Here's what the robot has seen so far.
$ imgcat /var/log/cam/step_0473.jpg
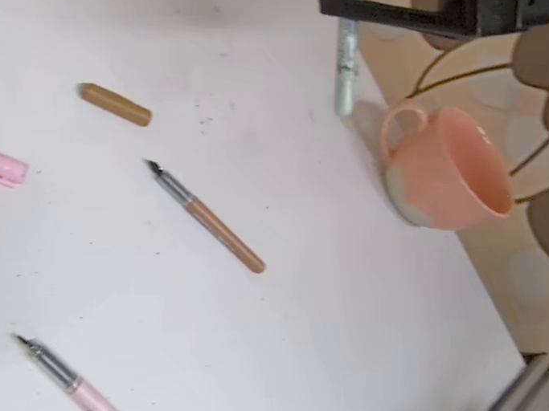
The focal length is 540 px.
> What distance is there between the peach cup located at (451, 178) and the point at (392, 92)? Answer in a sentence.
Going straight from the peach cup located at (451, 178) to the point at (392, 92) covers 24.8 cm.
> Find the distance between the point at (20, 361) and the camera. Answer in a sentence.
Relative to the camera, the point at (20, 361) sits at a depth of 27.3 cm.
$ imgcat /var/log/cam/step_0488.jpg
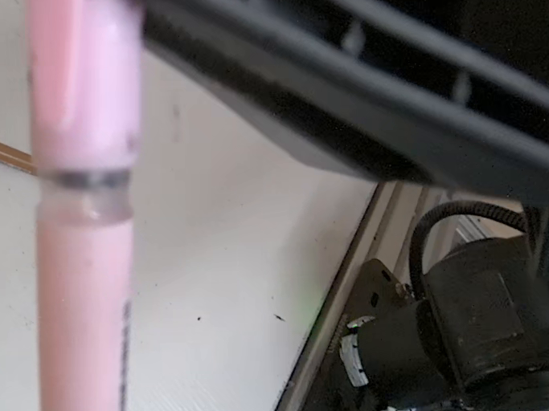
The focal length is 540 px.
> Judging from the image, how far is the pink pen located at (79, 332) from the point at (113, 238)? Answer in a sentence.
As the crow flies, the pink pen located at (79, 332) to the point at (113, 238) is 1.1 cm.
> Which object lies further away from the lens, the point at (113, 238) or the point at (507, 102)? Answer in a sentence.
Looking at the point at (113, 238) and the point at (507, 102), the one further back is the point at (507, 102).
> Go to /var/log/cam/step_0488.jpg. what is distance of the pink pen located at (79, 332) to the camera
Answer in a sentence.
From where the picture was taken, the pink pen located at (79, 332) is about 5.5 cm away.
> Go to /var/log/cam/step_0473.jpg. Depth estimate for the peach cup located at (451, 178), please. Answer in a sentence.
The distance from the camera to the peach cup located at (451, 178) is 59.6 cm.
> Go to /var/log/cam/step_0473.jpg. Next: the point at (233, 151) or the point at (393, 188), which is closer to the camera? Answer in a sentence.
Between the point at (233, 151) and the point at (393, 188), the one more in the foreground is the point at (233, 151).
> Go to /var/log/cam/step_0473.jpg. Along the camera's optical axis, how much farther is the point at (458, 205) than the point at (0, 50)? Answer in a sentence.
The point at (458, 205) sits deeper in the scene than the point at (0, 50), by 26.8 cm.
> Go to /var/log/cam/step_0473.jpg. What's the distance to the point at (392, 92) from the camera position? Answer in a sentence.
Seen from the camera, the point at (392, 92) lies at a depth of 81.5 cm.
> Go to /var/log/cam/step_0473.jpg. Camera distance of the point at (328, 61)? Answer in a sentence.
The point at (328, 61) is at a depth of 68.3 cm.
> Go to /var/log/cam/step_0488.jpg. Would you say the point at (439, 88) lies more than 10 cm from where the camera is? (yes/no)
no
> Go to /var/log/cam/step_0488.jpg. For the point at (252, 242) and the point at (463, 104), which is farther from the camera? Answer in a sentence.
As for the point at (252, 242) and the point at (463, 104), the farther away is the point at (252, 242).
